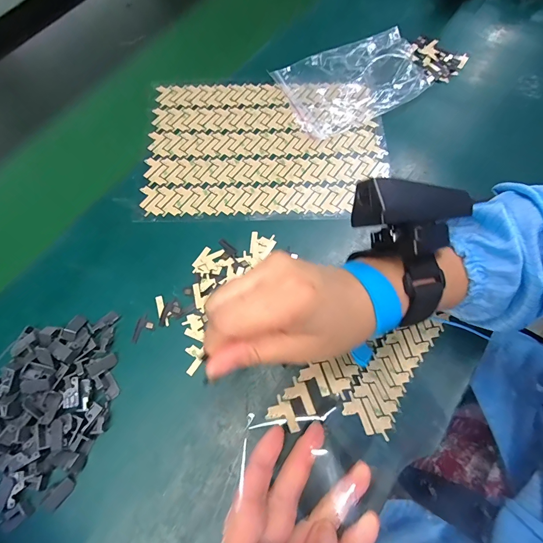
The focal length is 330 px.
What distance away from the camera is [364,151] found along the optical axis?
342 mm

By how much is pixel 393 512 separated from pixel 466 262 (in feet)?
0.925

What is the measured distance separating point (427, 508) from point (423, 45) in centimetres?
50.2

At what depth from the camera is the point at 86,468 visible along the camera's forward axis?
0.244 m

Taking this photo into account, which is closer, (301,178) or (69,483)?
(69,483)

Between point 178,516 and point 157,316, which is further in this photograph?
point 157,316

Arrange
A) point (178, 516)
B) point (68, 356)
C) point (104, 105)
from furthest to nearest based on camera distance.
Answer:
point (104, 105) → point (68, 356) → point (178, 516)

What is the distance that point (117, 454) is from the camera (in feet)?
0.811

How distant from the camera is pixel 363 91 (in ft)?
1.197

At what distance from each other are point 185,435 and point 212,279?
0.403ft

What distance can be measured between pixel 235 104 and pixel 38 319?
28.6 cm

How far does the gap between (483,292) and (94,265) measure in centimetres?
31.1

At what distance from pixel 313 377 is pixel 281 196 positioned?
178mm

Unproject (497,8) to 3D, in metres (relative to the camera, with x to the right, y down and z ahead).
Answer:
(0.289, -0.336, 0.426)

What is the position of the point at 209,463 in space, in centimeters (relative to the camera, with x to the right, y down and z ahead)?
(-4.5, 14.0, 24.4)

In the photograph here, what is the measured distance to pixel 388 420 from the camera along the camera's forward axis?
0.214 meters

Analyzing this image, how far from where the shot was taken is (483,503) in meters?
0.269

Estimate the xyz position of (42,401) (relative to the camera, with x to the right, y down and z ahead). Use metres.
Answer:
(-0.172, 0.097, 0.251)

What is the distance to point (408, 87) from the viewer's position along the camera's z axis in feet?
1.170

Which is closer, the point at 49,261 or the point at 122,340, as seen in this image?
the point at 122,340

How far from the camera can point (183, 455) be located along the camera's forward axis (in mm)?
246

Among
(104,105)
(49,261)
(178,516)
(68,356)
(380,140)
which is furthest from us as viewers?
(104,105)

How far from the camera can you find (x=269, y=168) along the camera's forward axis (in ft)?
1.104
